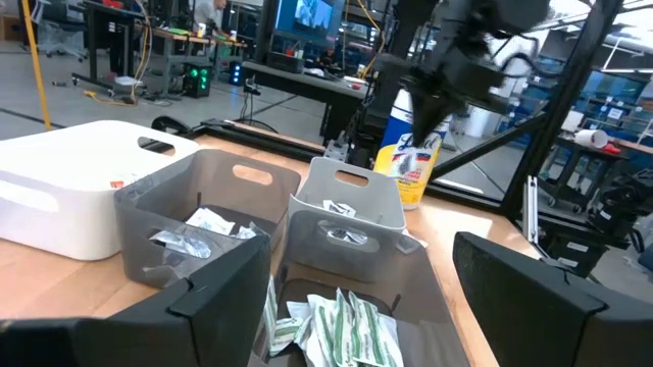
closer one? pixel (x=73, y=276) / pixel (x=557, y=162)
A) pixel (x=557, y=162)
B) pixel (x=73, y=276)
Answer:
B
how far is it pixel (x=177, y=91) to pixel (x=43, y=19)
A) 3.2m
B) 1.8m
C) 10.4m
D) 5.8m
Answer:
B
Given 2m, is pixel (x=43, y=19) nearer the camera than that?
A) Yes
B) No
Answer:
B
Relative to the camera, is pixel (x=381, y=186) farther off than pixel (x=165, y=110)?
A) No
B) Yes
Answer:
A
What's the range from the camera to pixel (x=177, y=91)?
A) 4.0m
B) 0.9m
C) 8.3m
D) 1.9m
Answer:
A
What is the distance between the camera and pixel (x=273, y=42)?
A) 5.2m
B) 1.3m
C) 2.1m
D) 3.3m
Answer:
B
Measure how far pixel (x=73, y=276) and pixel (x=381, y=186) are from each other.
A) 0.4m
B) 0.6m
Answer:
A
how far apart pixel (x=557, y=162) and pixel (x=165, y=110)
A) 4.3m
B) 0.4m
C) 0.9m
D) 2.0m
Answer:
A
